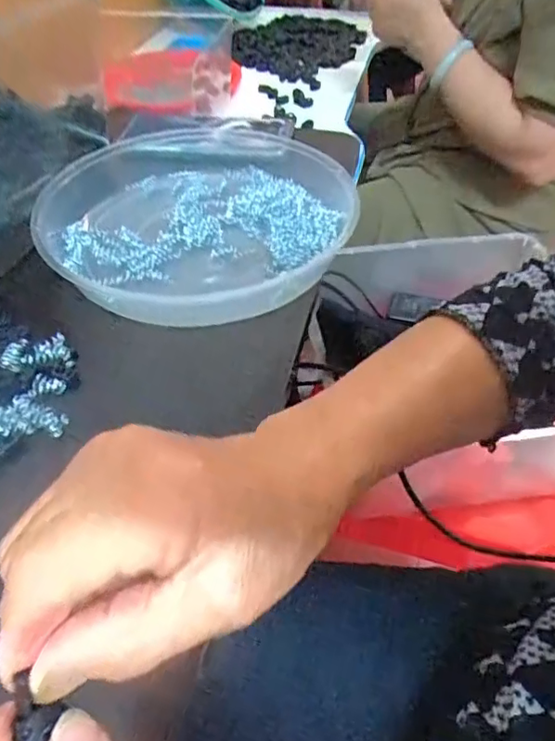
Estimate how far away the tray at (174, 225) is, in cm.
45.6
